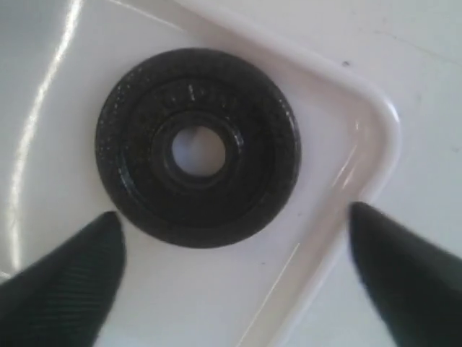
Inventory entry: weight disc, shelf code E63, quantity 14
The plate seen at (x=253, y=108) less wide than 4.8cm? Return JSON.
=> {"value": false}
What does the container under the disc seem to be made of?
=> Smooth, glossy plastic
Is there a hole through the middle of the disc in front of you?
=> Yes, the disc has a round hole in its center.
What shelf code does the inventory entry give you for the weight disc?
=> E63
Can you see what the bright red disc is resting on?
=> The disc is black, not bright red, and it is resting in a white tray.
